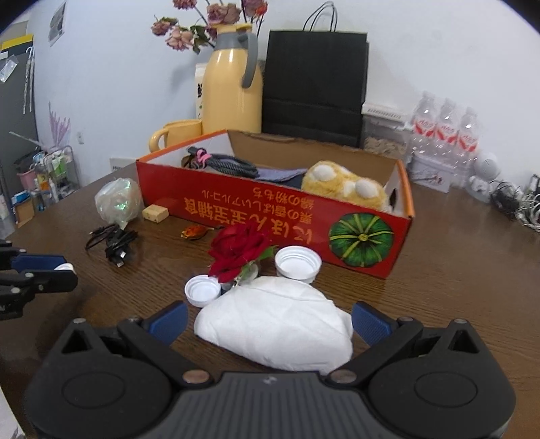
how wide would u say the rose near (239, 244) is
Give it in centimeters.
~4.9 cm
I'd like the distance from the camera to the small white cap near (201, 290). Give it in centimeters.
~19.6 cm
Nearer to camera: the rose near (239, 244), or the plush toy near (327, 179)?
the rose
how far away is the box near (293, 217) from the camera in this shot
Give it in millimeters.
~231 mm
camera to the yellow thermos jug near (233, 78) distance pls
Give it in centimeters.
~43.5 cm
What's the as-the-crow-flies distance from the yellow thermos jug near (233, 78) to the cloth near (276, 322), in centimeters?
~48.4 cm
